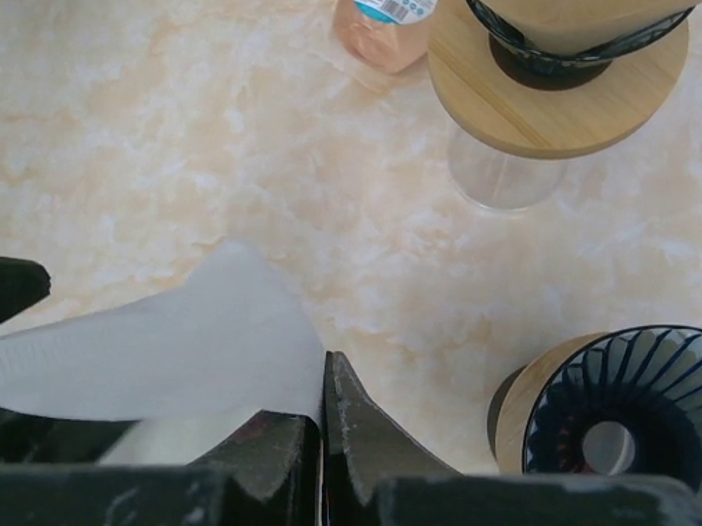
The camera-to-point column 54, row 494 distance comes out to 1.3 inches.
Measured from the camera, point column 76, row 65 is 19.1 inches away.
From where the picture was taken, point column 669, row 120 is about 15.6 inches away.
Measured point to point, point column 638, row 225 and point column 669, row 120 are 3.3 inches apart.
